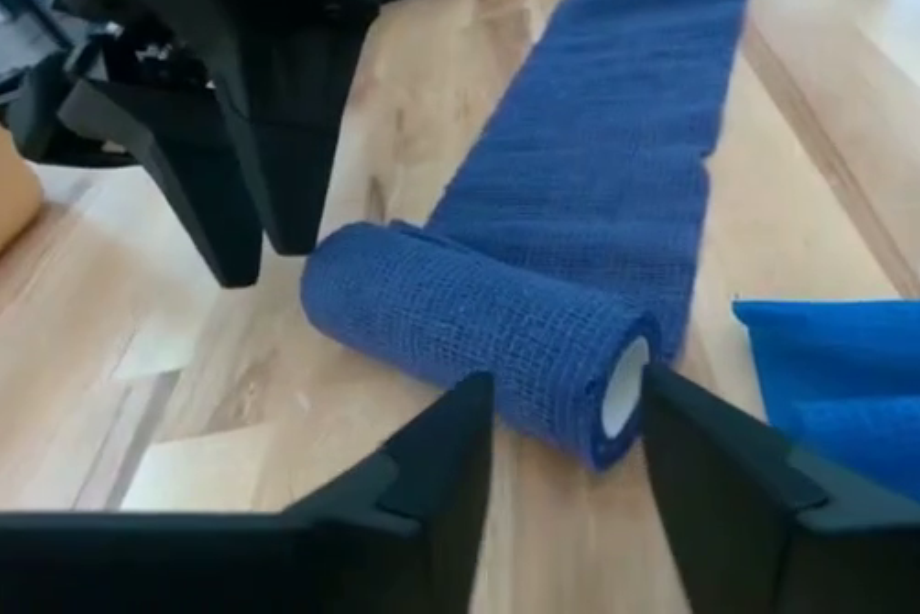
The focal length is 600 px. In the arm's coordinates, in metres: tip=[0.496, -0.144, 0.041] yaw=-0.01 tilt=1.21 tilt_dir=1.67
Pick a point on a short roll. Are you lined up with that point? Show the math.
Short roll: at (479, 338)
Going straight down, the gripper lands at: (606, 476)
Offset right in the image ≈ -0.023 m
Offset up in the image ≈ 0.027 m
Image right, in the arm's axes = (cos(yaw), sin(yaw)) = (cos(-0.01), sin(-0.01)) = (1.000, -0.010)
Image up, in the arm's axes = (-sin(yaw), cos(yaw)) = (0.010, 1.000)
Move = offset right × image right + offset up × image up = -0.023 × (1.000, -0.010) + 0.027 × (0.010, 1.000) = (-0.023, 0.027) m
Goal = tip + move = (0.496, -0.144) + (-0.023, 0.027) = (0.473, -0.117) m
Distance to move = √((-0.023)² + 0.027²) = 0.035 m
Lined up (within 0.02 m)? 0.035 ≥ 0.02, so no
